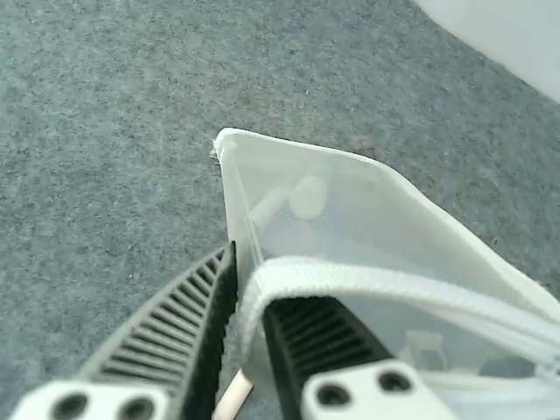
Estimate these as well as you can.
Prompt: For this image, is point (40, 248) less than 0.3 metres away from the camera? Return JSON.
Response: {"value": true}

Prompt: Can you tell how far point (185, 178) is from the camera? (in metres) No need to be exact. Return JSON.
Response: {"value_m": 0.31}

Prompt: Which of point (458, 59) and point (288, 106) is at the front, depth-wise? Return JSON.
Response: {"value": "point (288, 106)"}

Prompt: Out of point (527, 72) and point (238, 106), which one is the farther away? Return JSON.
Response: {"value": "point (527, 72)"}

